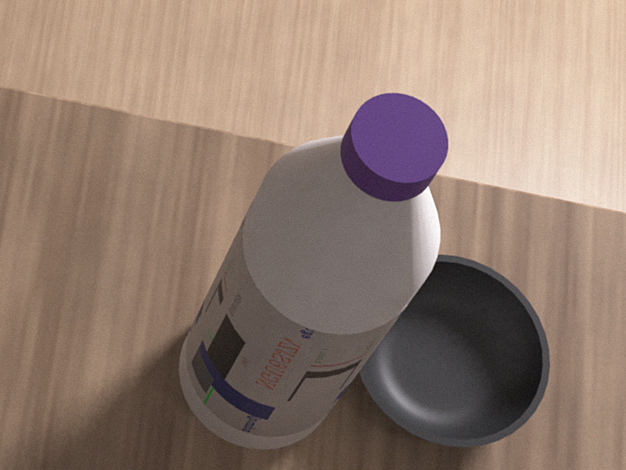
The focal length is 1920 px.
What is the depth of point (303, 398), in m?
0.681
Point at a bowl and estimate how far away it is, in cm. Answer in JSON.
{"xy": [462, 358], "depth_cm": 76.3}
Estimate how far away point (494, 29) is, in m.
1.764
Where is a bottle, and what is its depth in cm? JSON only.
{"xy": [316, 275], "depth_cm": 60.2}
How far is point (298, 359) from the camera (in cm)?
64.8
